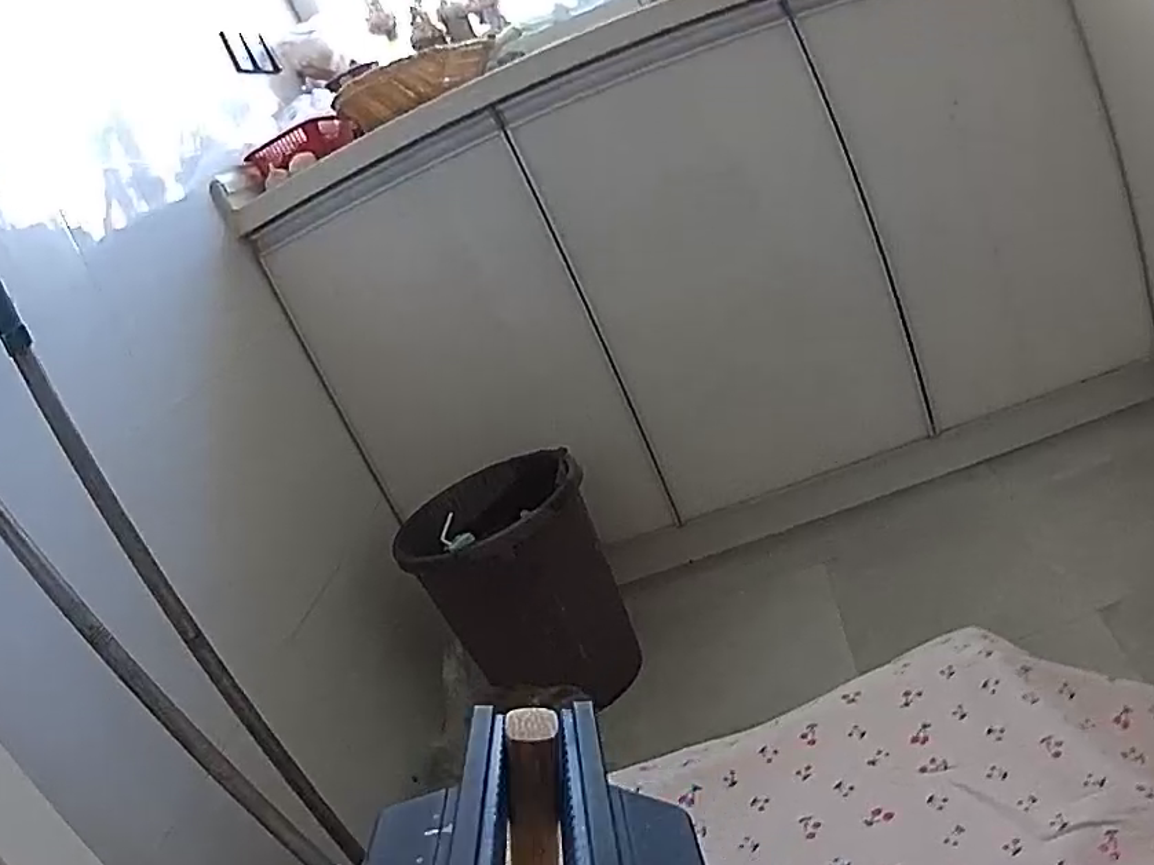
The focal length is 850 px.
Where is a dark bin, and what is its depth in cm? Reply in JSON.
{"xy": [523, 592], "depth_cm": 100.1}
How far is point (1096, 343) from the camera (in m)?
1.024
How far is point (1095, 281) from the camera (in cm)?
98.1
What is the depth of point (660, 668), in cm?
111.9
